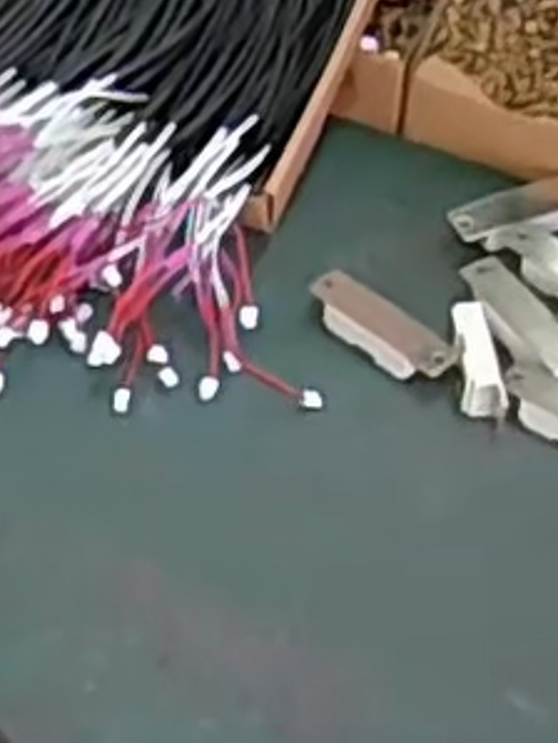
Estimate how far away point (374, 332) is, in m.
0.821
